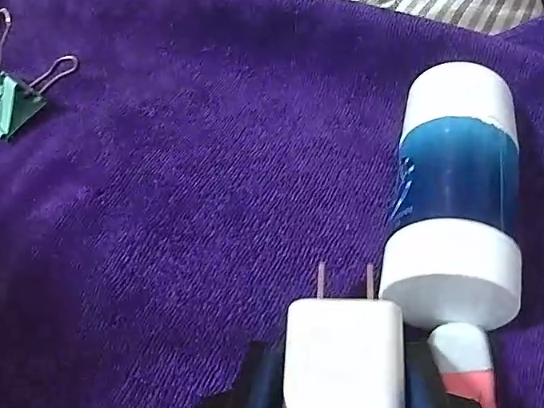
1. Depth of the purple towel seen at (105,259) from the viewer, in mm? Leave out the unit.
145
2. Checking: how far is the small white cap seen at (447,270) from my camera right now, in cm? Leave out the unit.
10.6
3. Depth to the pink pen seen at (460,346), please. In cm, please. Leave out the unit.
11.8
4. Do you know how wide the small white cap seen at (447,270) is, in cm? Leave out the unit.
3.3
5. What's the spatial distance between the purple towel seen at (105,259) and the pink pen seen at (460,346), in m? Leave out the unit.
0.111
